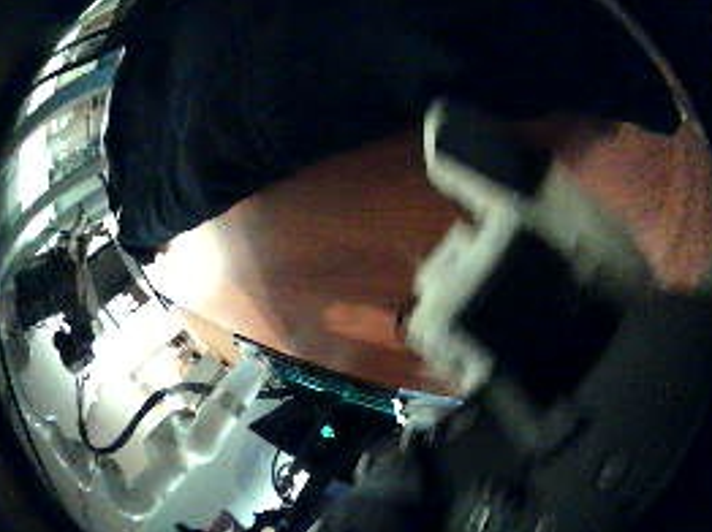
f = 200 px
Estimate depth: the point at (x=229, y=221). It's about 15.3 cm away.
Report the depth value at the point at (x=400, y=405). Looks like 30.9 cm.
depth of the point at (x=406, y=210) 9.2 cm, roughly.
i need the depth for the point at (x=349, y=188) Close to 9.7 cm.
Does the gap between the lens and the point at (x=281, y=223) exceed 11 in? Nope.
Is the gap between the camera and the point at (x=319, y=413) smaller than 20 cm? Nope.
